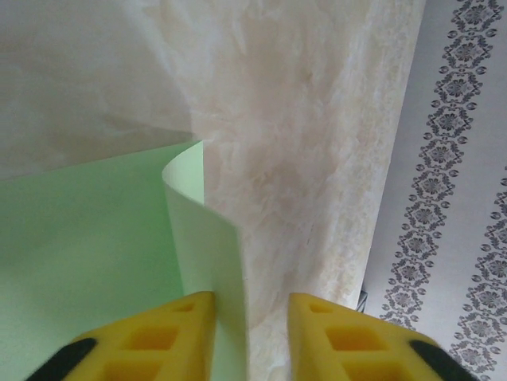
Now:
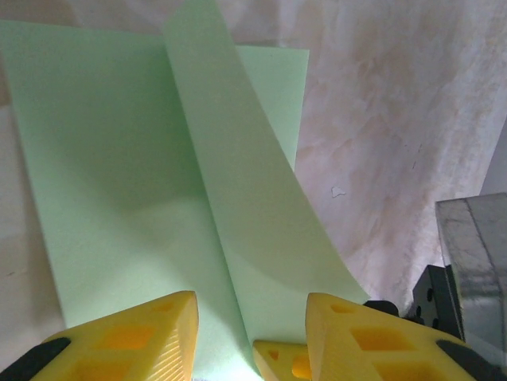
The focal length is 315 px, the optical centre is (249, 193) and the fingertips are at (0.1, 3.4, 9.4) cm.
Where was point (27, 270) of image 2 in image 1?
out of view
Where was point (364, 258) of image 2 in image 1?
[269, 327]
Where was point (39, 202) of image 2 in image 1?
out of view
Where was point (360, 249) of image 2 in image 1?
[264, 320]
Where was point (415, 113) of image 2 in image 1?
[305, 203]
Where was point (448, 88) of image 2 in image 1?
[331, 178]
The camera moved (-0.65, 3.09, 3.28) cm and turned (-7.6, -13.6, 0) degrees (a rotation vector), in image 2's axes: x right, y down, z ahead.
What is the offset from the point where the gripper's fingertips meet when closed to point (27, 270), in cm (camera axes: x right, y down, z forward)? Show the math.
In image 1: out of view, so can't triangulate
Depth ≈ 8.3 cm
Right of the camera = (x - centre x) * depth / focal length = (27 - 249) * 8.3 / 315 = -5.8 cm
Down from the camera = (y - centre y) * depth / focal length = (270 - 193) * 8.3 / 315 = 2.0 cm
Offset = (right, down, depth) - fingertips = (-5.8, 2.0, 8.3) - (0.1, 3.4, 9.4) = (-5.9, -1.4, -1.1) cm
Between the fingers? no
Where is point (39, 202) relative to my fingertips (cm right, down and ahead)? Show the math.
In image 1: out of view, so can't triangulate
Depth ≈ 8.0 cm
Right of the camera = (x - centre x) * depth / focal length = (39 - 249) * 8.0 / 315 = -5.3 cm
Down from the camera = (y - centre y) * depth / focal length = (202 - 193) * 8.0 / 315 = 0.2 cm
Offset = (right, down, depth) - fingertips = (-5.3, 0.2, 8.0) - (0.1, 3.4, 9.4) = (-5.4, -3.2, -1.4) cm
Between the fingers? no
